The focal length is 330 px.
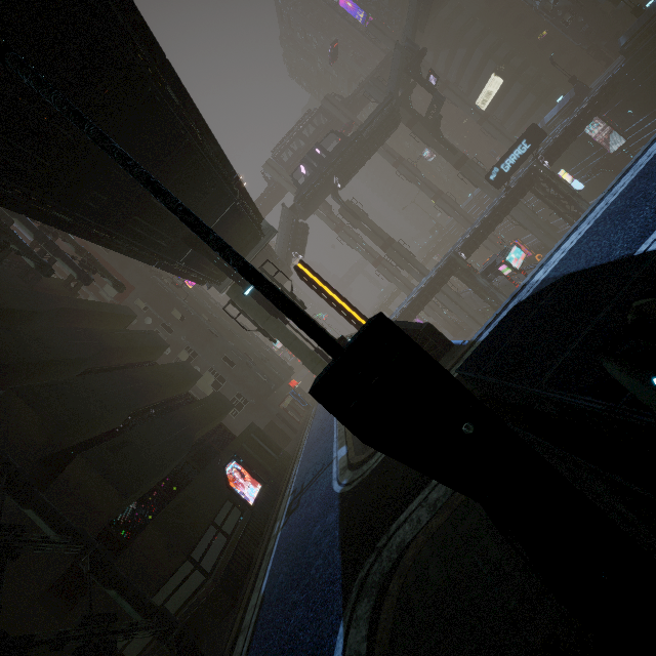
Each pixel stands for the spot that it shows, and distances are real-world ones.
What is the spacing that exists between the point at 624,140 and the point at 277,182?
4977 centimetres

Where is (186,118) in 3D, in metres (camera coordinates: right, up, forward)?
(-4.57, 6.75, 10.56)

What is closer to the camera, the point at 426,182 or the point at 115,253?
the point at 115,253

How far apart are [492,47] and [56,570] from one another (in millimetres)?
82109

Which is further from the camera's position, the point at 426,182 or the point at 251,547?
the point at 426,182

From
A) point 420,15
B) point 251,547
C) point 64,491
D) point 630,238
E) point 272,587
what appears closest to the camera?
point 630,238

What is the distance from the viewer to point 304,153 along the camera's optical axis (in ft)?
195

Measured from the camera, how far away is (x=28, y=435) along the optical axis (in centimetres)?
997

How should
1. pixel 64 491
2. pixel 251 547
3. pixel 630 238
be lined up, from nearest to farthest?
pixel 630 238, pixel 64 491, pixel 251 547

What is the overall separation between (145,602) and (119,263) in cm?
2759

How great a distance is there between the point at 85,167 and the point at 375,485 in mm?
11121

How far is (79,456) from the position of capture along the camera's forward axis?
9914 millimetres

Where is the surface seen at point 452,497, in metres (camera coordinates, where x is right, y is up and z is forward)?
(2.00, -2.72, 5.26)

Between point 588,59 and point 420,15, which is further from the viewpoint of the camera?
point 588,59

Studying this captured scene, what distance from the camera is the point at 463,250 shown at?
36.6 m

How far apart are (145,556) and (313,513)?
5.11m

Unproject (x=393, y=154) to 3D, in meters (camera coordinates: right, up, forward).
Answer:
(11.40, 30.44, 57.47)

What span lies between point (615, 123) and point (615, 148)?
3493mm

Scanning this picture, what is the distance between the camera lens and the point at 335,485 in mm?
10422

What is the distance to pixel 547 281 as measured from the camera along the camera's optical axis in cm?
855

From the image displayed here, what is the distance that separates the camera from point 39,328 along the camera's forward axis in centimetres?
1341

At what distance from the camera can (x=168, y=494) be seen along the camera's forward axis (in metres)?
13.1

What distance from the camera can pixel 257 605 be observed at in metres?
8.50
